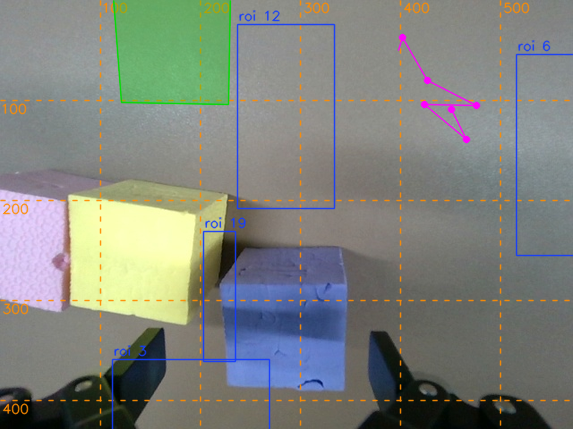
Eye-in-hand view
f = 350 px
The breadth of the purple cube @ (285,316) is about 61mm.
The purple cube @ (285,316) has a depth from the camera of 172mm.
